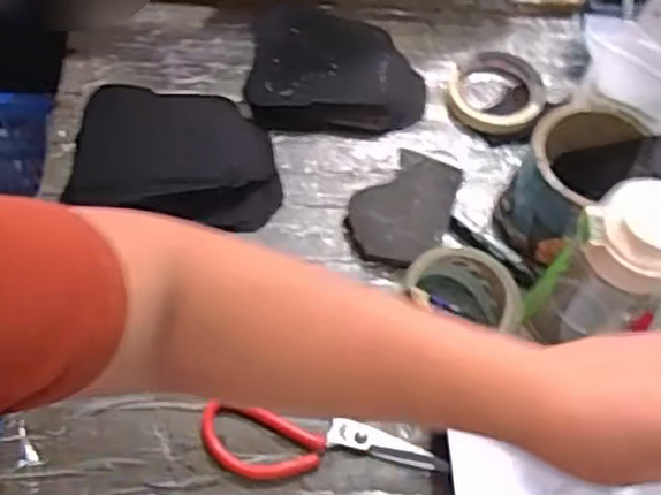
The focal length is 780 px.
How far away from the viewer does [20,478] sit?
0.58 metres

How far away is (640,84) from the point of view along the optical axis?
0.65 metres

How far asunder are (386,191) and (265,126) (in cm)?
13.6

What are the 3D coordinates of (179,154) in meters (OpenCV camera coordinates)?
(-0.135, -0.083, 0.690)

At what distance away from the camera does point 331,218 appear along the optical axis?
716 mm

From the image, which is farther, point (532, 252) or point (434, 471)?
point (532, 252)

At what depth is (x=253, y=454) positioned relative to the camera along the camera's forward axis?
60.3cm

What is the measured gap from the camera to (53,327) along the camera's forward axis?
1.037 feet

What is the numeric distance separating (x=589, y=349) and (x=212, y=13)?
544 millimetres

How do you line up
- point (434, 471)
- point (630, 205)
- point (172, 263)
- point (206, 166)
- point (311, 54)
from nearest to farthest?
point (172, 263)
point (630, 205)
point (434, 471)
point (206, 166)
point (311, 54)

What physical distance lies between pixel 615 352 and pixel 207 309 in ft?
0.73

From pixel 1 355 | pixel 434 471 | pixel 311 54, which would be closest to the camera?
pixel 1 355

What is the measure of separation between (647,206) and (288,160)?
345 millimetres

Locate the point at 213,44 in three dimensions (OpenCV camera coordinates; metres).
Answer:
(-0.118, -0.206, 0.785)

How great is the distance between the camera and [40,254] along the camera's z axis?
0.32 metres

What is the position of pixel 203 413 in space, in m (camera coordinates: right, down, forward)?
(-0.101, 0.132, 0.616)

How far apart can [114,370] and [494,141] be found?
48.0cm

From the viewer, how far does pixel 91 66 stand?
75.5cm

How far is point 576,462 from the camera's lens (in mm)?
410

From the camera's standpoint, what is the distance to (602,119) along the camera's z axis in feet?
2.21

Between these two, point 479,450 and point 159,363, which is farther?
point 479,450

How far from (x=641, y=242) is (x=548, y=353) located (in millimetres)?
113

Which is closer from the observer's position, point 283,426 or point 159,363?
point 159,363
